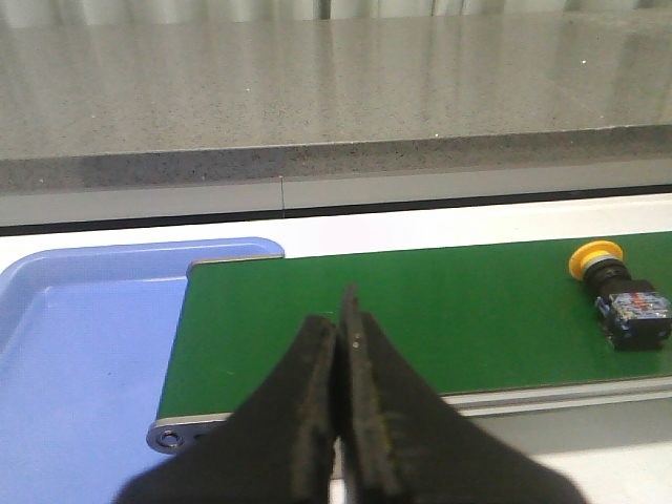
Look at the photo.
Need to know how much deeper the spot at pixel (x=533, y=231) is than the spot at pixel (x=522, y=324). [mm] 214
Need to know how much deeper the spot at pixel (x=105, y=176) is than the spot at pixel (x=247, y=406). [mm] 483
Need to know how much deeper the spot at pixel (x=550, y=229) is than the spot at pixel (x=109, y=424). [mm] 206
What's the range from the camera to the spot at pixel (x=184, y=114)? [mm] 641
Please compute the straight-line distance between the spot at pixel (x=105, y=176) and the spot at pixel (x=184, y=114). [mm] 132
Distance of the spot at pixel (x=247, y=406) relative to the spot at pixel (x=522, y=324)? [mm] 321
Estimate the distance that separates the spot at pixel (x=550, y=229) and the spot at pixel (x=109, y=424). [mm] 474
